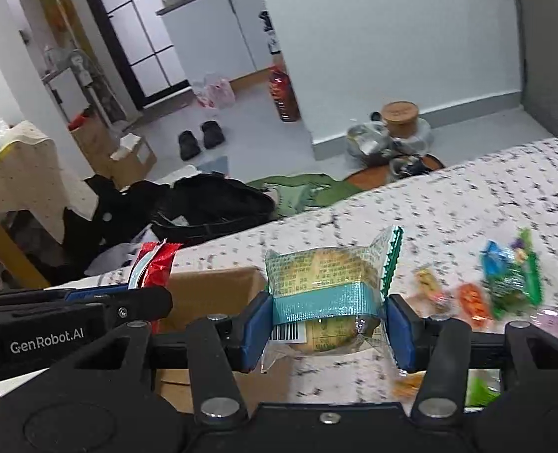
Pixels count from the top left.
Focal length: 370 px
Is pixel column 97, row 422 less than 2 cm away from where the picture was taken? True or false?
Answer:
False.
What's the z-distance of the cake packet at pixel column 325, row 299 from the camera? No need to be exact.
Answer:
13 cm.
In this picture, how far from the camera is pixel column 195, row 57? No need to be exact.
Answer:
236 cm.
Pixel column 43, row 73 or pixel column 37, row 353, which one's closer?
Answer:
Pixel column 37, row 353.
